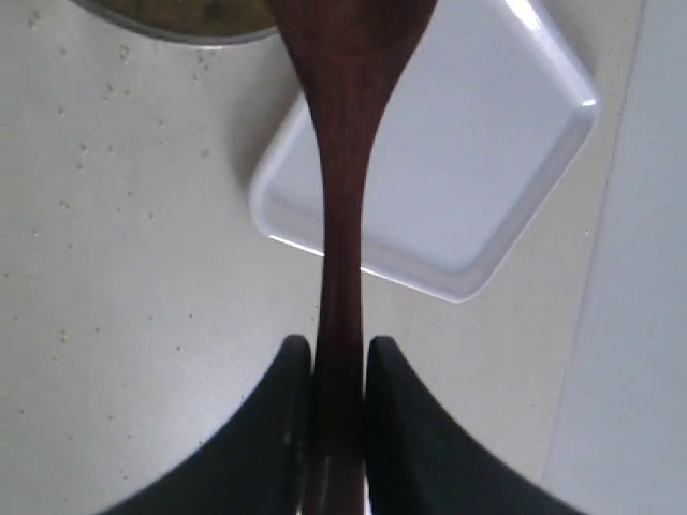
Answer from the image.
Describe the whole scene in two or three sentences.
A dark brown utensil with a long handle is held upright in the view between two black gripper fingers. Behind it, a pale tray with rounded corners and part of a round container with a metallic-looking rim rest on a light surface. Small brownish specks are scattered over the surface, mostly on the left.
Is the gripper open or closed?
The gripper is closed around the handle of a utensil.
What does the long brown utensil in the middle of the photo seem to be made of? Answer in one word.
Wood
Looking at this photo, what's the depth of the surface at [556, 494] (cm)? Leave out the unit.
83.6
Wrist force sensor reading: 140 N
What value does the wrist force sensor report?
The wrist force sensor reports 140 N.
